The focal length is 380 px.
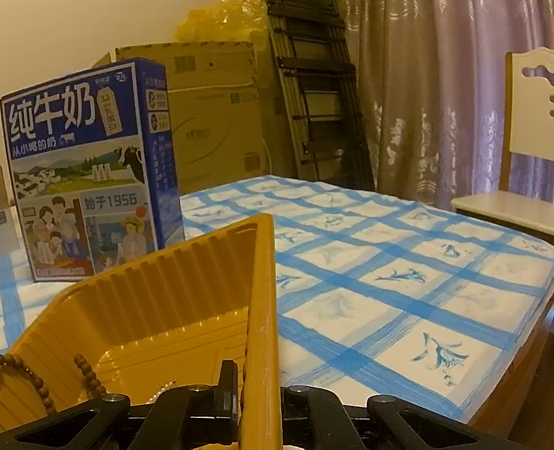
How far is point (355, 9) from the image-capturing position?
1.712 m

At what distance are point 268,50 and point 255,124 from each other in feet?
1.616

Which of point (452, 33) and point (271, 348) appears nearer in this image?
point (271, 348)

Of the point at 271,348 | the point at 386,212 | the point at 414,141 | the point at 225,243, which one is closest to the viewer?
the point at 271,348

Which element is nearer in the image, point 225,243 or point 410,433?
point 410,433

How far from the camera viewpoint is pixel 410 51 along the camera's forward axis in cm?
152.8

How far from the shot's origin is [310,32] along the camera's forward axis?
166.6 cm

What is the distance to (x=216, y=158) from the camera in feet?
3.360

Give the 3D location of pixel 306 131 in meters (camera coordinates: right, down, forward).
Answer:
(0.131, -0.406, 1.647)

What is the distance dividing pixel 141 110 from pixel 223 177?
2.060 ft

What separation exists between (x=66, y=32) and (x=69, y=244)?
1.070 m

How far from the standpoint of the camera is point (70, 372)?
240mm

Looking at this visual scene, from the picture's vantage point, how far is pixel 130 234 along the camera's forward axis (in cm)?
46.7

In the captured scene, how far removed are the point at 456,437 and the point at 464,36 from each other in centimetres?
166.0

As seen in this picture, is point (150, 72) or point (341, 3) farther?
point (341, 3)

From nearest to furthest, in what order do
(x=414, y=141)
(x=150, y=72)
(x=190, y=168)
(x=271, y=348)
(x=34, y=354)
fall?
(x=271, y=348), (x=34, y=354), (x=150, y=72), (x=190, y=168), (x=414, y=141)

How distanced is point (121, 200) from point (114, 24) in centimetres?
113.0

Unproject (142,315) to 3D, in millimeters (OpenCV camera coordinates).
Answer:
(-119, 79, 323)

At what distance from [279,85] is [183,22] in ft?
1.539

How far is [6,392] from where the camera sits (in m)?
0.184

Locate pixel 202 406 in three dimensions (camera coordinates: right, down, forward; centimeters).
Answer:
(-1.8, 4.4, 8.7)

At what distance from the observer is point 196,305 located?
32.1 centimetres

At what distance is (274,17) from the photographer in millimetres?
1512
